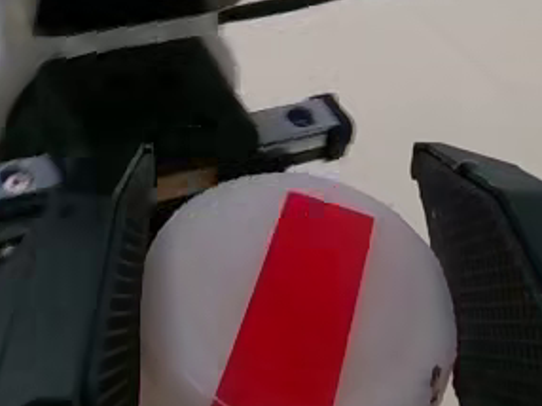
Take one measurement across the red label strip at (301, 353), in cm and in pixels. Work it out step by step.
Actual size ≈ 1.1 cm
Endpoints: (238, 335), (342, 366)
Apparent size = √((342 - 238)² + (366 - 335)²) = 109 px
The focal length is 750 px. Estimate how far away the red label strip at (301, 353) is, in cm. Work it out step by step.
Depth = focal length · actual size / apparent size = 750 · 1.1 / 109 = 7.6 cm
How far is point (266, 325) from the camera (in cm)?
8.1
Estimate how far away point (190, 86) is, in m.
0.148
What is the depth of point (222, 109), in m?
0.145
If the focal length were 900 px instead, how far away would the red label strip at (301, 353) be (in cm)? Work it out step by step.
Depth = focal length · actual size / apparent size = 900 · 1.1 / 109 = 9.1 cm
